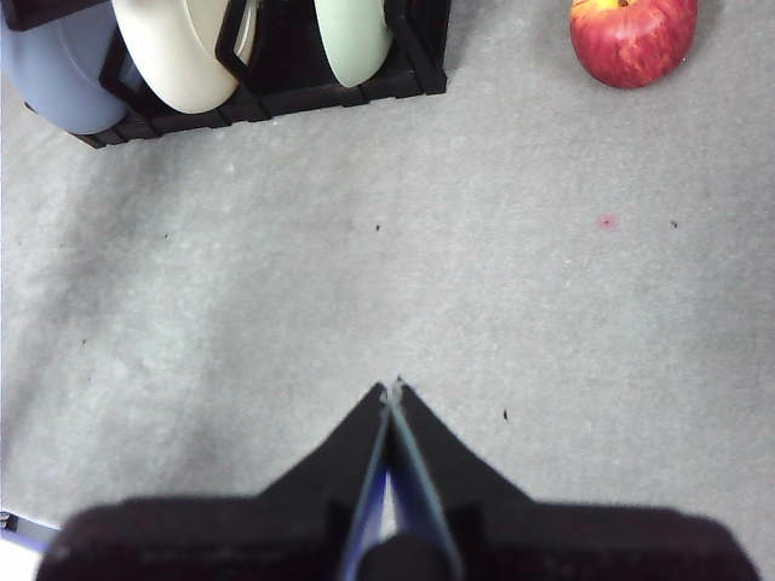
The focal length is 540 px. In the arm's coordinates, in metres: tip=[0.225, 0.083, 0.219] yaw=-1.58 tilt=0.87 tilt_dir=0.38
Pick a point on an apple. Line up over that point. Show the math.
Apple: pixel (631, 42)
Going straight down, the gripper lands at: (544, 472)
Error right in the picture ≈ 0.082 m
Error up in the picture ≈ 0.223 m
Picture right, in the arm's axes = (cos(yaw), sin(yaw)) = (cos(-1.58), sin(-1.58)) = (-0.009, -1.000)
Picture up, in the arm's axes = (-sin(yaw), cos(yaw)) = (1.000, -0.009)
Move = error right × picture right + error up × picture up = 0.082 × (-0.009, -1.000) + 0.223 × (1.000, -0.009) = (0.222, -0.084) m
Goal = tip + move = (0.225, 0.083) + (0.222, -0.084) = (0.447, -0.001) m
Distance to move = √(0.222² + (-0.084)²) = 0.237 m
Lined up already (within 0.02 m)? 0.237 ≥ 0.02, so no
